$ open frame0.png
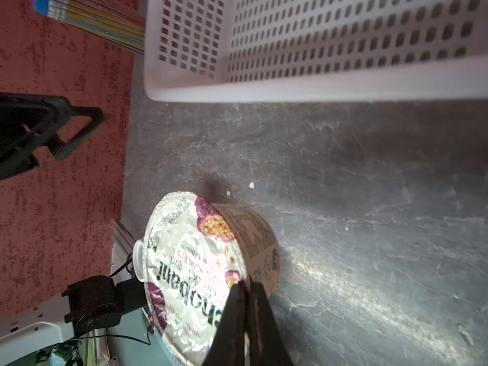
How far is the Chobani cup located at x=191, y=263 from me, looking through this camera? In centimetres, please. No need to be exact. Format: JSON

{"answer_cm": 12}

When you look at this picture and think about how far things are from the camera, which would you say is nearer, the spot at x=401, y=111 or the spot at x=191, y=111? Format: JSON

{"answer": "spot at x=401, y=111"}

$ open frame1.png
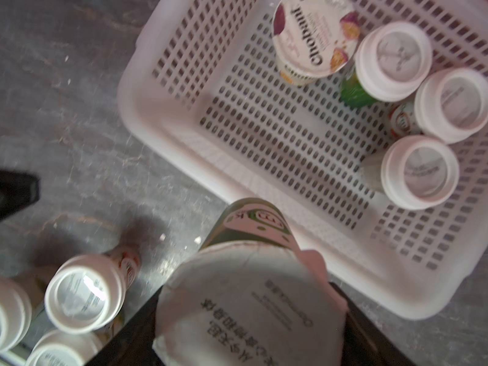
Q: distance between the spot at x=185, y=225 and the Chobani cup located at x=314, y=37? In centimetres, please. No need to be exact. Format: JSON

{"answer_cm": 27}

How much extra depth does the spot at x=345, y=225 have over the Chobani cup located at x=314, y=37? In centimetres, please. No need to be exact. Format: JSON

{"answer_cm": 6}

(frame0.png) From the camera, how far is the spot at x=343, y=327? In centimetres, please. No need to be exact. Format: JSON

{"answer_cm": 20}

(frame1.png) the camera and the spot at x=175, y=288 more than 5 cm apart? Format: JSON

{"answer": true}

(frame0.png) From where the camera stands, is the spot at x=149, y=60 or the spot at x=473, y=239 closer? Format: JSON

{"answer": "spot at x=473, y=239"}

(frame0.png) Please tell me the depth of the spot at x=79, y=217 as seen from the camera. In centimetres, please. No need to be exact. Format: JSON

{"answer_cm": 63}

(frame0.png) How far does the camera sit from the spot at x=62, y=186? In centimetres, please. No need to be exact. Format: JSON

{"answer_cm": 58}

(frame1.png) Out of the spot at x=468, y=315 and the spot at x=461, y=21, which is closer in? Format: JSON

{"answer": "spot at x=461, y=21"}

